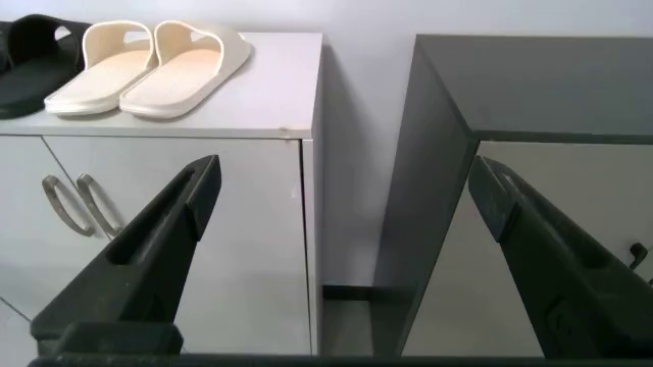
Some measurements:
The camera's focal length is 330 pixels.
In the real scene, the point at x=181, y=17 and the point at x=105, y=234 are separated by 331 mm, point to point.
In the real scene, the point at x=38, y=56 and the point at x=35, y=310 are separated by 407 mm, point to point.
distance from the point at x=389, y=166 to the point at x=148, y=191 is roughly 471 mm
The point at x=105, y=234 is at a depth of 420 mm.
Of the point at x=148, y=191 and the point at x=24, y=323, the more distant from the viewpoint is the point at x=24, y=323.
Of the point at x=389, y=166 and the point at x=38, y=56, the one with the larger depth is the point at x=389, y=166.
